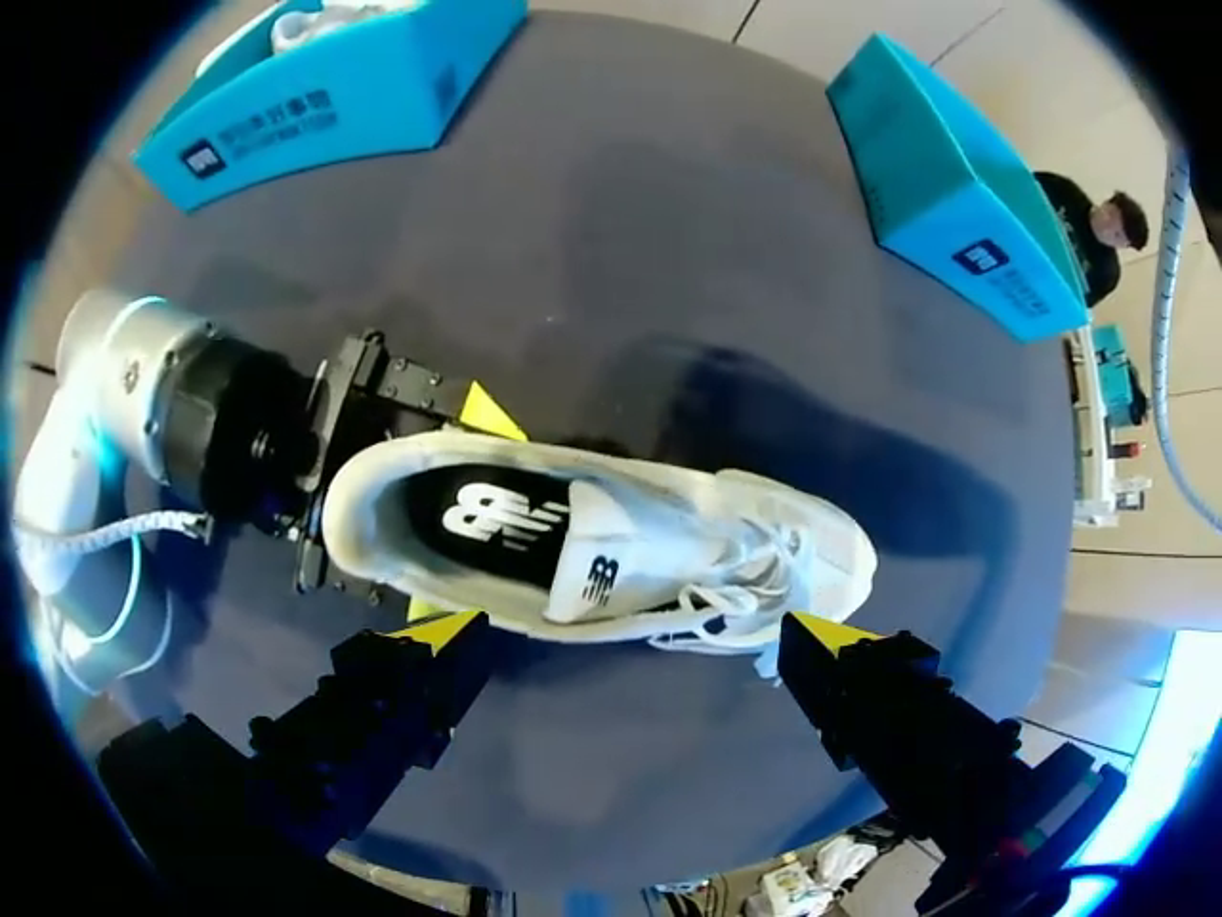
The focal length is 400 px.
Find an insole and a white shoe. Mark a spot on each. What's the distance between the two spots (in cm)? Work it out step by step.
Insole: pixel (493, 520), depth ≈ 18.4 cm
White shoe: pixel (579, 545), depth ≈ 13.0 cm
Offset in the image plane ≈ 5.0 cm
Depth offset = 18.4 - 13.0 = 5.4 cm
Distance = √(offset in the image plane² + depth offset²) = √(5.0² + 5.4²) = 7.4 cm
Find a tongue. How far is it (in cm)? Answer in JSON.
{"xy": [634, 549], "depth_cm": 14.0}
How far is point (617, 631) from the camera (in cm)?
13.9
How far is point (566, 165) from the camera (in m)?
0.237
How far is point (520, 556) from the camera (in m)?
0.190
